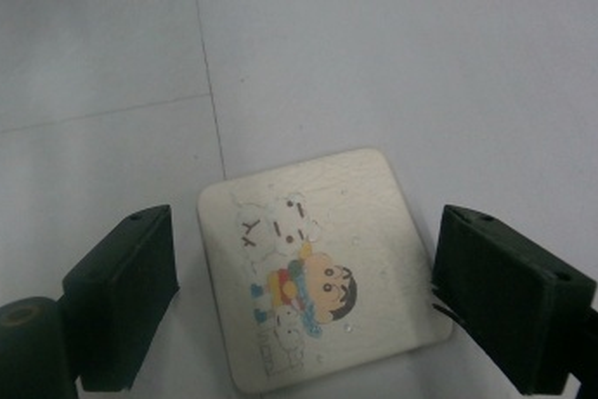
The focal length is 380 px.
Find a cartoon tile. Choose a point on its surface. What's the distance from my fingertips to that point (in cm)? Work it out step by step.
Where the fingertips would meet: at (301, 229), depth ≈ 11.2 cm
Cartoon tile: at (319, 257), depth ≈ 10.1 cm
Ahead = object depth - fingertip depth = 10.1 - 11.2 = -1.1 cm
Right of the fingertips ≈ 0.4 cm
Down from the fingertips ≈ 0.7 cm
Straight-line distance = sqrt(ahead^2 + right^2 + down^2) = sqrt((-1.1)^2 + 0.4^2 + 0.7^2) = 1.4 cm
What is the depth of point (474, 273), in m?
0.073
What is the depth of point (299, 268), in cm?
10.0
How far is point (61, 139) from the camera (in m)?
0.123
